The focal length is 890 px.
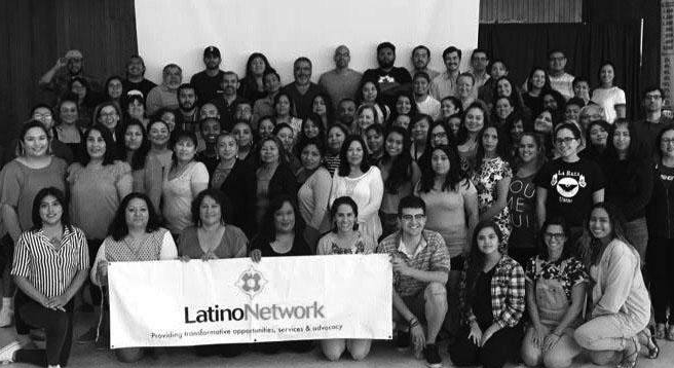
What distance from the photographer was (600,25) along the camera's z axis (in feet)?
38.4

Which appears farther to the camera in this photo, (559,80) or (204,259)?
(559,80)

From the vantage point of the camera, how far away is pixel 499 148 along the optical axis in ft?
20.1

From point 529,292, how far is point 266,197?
1.81 metres

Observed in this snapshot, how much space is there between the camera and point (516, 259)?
5.77 m

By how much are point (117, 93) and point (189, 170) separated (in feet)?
7.69

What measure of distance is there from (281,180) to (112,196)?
1085 millimetres

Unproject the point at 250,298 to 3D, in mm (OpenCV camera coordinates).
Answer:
(-507, 669, 5172)

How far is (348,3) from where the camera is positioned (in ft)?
29.1

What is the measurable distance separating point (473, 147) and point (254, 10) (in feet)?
11.0

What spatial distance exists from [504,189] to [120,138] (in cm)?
282

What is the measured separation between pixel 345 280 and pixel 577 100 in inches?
115

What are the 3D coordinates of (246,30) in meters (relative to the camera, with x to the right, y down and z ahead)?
(-0.90, -1.52, 8.75)

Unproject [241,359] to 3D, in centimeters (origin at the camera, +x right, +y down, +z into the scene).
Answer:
(-57, 105, 531)

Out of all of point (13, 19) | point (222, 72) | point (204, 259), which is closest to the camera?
point (204, 259)

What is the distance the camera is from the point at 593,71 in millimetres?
11908

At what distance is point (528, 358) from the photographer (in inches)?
200

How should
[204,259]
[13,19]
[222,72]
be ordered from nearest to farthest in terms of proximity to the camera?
[204,259]
[222,72]
[13,19]

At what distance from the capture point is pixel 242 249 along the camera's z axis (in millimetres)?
5316

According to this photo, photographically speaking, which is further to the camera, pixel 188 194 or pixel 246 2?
pixel 246 2

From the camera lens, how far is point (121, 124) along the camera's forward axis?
6.84 metres

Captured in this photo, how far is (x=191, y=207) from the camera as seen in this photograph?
18.3ft
